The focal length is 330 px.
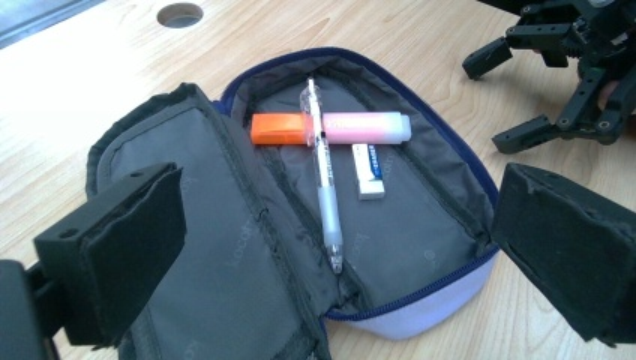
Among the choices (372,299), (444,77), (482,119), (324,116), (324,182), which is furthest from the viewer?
(444,77)

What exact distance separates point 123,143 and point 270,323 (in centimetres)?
16.2

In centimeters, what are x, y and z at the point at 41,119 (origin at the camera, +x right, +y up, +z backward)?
(-23.0, 5.1, -26.8)

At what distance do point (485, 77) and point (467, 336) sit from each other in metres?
0.249

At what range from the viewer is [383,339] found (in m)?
0.191

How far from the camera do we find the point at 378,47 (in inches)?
13.47

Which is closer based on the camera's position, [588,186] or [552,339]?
[552,339]

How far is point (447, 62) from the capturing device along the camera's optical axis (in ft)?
1.098

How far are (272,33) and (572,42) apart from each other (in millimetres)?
268

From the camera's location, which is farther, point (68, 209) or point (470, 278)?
point (68, 209)

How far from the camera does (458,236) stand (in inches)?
8.54

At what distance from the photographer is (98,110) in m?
0.276

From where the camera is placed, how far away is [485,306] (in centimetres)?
20.4

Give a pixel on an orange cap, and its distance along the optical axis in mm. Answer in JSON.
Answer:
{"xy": [279, 129], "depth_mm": 243}

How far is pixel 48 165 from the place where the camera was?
0.802ft

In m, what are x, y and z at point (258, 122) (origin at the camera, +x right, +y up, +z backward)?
(-0.045, 0.044, -0.248)

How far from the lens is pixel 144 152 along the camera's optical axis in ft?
0.725

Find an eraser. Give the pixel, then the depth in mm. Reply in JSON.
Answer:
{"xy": [368, 171], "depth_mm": 234}
